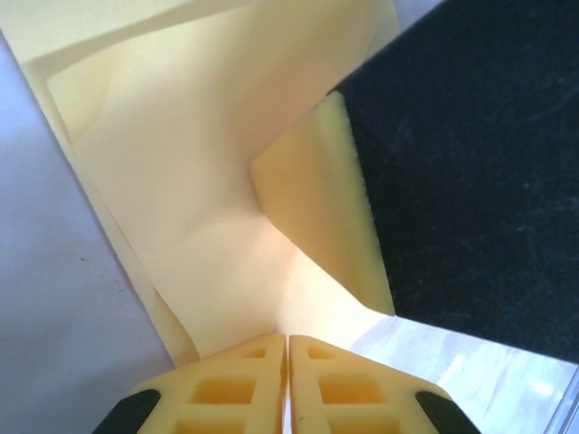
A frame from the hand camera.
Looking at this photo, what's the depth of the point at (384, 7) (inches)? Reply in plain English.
The point at (384, 7) lies at roughly 4.2 inches from the camera.
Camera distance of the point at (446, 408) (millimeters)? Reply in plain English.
The point at (446, 408) has a depth from the camera of 59 millimeters.
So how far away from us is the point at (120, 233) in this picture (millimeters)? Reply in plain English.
Along the camera's viewing axis, the point at (120, 233) is 72 millimeters out.
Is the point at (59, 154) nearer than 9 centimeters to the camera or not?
Yes.
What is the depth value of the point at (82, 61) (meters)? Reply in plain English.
Looking through the camera, the point at (82, 61) is about 0.066 meters away.
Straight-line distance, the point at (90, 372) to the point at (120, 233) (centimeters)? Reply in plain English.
A string stretched from the point at (90, 372) to the point at (120, 233) would measure 2.7 centimeters.
